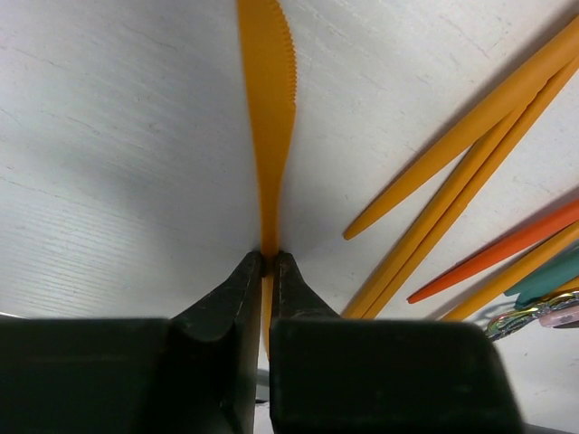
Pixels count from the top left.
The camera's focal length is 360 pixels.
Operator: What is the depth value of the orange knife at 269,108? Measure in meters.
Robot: 0.102m
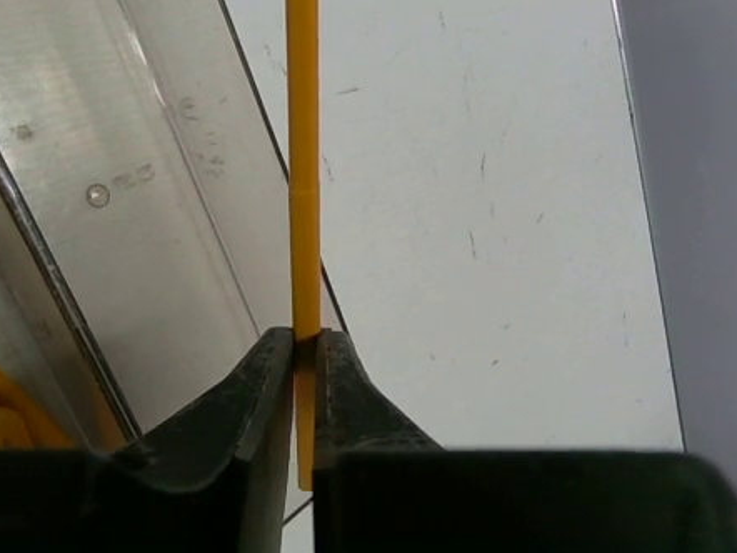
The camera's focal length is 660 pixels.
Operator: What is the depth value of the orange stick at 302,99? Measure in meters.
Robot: 0.113m
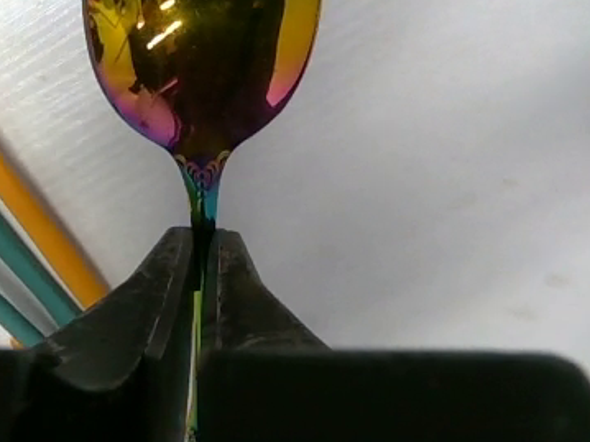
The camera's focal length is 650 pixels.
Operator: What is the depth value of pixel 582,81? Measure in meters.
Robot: 0.209m
